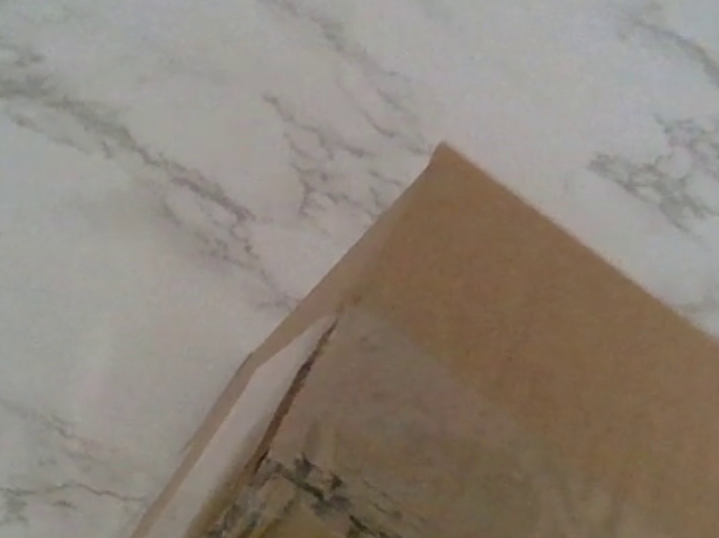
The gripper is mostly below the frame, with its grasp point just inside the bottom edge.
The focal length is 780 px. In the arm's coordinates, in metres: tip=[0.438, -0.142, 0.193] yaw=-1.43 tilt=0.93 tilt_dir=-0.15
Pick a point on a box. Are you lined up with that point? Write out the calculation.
Box: pixel (457, 521)
Where the gripper would land if lowered vertically: (335, 521)
Offset right in the image ≈ 0.020 m
Offset up in the image ≈ 0.001 m
Image right, in the arm's axes = (cos(yaw), sin(yaw)) = (cos(-1.43), sin(-1.43)) = (0.140, -0.990)
Image up, in the arm's axes = (-sin(yaw), cos(yaw)) = (0.990, 0.140)
Move = offset right × image right + offset up × image up = 0.020 × (0.140, -0.990) + 0.001 × (0.990, 0.140) = (0.004, -0.020) m
New position = tip + move = (0.438, -0.142) + (0.004, -0.020) = (0.442, -0.162) m
Distance to move = √(0.004² + (-0.020)²) = 0.02040 m
Lined up (within 0.02 m)? 0.02040 ≥ 0.02, so no
